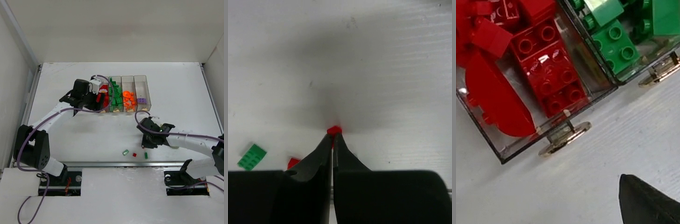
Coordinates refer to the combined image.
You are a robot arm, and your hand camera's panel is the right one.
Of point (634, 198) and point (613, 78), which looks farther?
point (613, 78)

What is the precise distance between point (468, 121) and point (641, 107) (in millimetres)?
130

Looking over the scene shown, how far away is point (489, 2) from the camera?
20.5cm

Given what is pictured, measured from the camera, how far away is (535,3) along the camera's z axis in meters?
0.198

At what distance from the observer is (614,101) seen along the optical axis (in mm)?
260

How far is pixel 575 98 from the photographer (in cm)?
23.9

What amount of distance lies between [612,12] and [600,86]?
1.86 inches

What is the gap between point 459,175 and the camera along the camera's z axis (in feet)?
0.798

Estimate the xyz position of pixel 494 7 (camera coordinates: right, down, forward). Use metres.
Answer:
(-0.045, -0.063, 0.209)

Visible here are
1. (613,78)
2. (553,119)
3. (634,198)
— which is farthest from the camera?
(553,119)

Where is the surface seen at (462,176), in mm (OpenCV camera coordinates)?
(-79, 48, 244)

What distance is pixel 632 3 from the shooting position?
24.2 centimetres

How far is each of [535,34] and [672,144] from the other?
0.441 ft

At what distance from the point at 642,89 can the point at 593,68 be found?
5.2cm

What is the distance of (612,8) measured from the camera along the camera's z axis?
0.737 ft

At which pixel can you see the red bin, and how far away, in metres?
(517, 152), 0.201 metres

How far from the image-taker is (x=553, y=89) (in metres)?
0.230

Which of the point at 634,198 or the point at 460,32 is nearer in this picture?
the point at 634,198
